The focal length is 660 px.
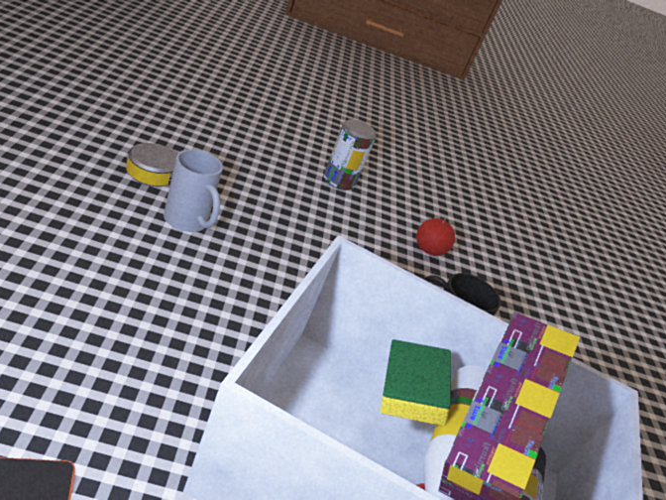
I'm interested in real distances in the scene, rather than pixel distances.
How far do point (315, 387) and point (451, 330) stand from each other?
0.187m

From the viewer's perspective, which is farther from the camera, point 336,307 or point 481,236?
point 481,236

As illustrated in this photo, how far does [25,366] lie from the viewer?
726mm

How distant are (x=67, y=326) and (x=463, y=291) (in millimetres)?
558

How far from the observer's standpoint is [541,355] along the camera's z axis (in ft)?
2.228

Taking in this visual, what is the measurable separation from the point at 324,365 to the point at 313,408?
7.7cm

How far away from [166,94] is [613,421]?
1.010 m

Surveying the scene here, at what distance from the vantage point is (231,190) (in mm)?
1135

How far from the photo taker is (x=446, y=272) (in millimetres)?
1160

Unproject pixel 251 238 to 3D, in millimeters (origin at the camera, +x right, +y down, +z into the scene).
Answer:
(-130, -18, 1048)

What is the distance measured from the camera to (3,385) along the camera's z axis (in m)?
0.699

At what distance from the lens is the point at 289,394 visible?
0.818 meters

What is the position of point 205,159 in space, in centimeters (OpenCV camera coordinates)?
(-19.5, -13.9, 100.5)

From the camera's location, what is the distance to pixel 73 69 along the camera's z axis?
1.285 meters

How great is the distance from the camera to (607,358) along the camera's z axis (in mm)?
1116

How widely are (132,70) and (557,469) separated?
1.091 metres

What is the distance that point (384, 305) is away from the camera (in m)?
0.837

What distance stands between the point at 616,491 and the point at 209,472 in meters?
0.416

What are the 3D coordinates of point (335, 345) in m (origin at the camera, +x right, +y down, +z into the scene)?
(0.003, 0.130, 0.897)
